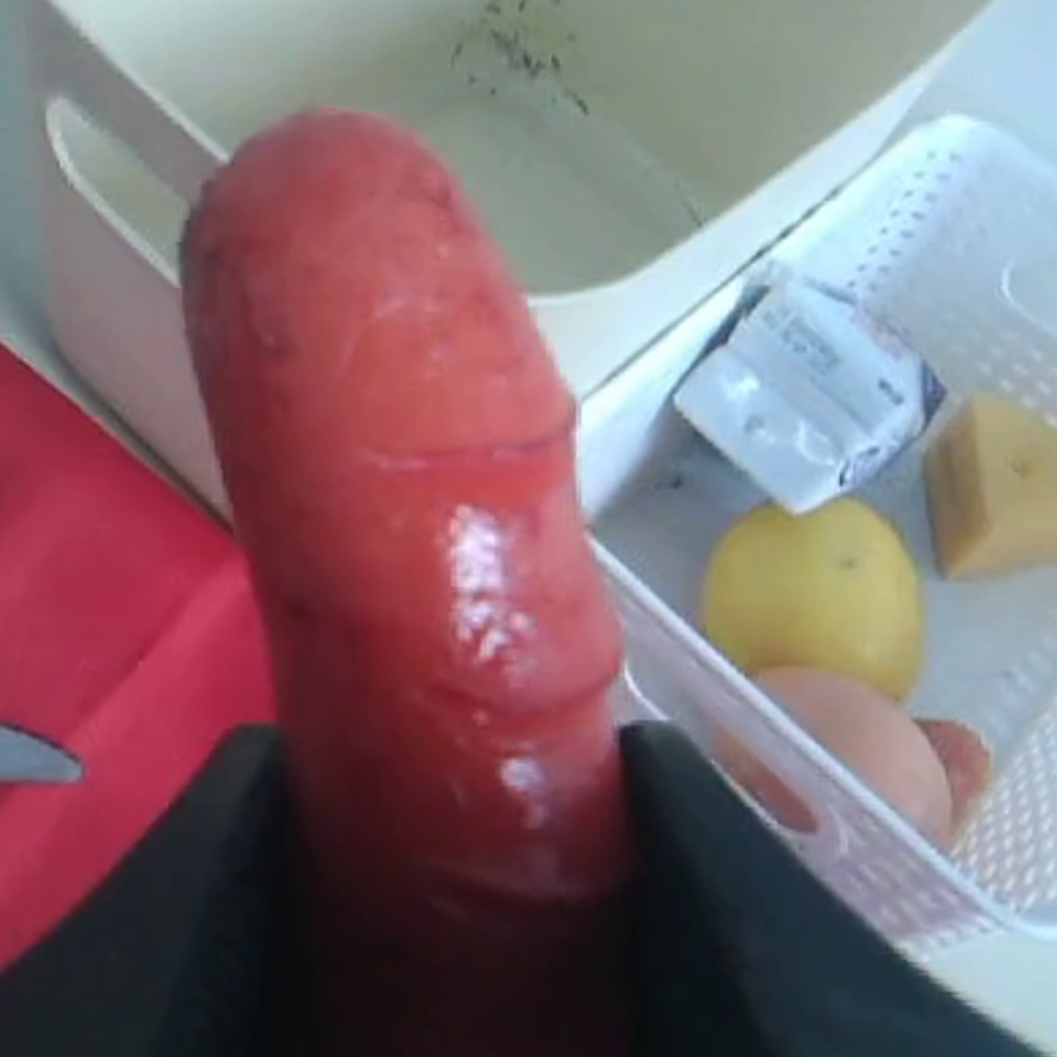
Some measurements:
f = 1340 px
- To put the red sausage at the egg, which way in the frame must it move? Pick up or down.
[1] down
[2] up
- 1
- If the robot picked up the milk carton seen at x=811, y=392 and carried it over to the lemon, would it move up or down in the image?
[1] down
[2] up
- 1
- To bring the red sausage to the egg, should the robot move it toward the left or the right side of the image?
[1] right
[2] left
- 1
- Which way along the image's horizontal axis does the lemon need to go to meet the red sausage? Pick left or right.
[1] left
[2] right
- 1
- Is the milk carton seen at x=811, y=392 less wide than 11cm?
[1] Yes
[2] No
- 1
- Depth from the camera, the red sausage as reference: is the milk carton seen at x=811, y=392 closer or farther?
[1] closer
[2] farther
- 2
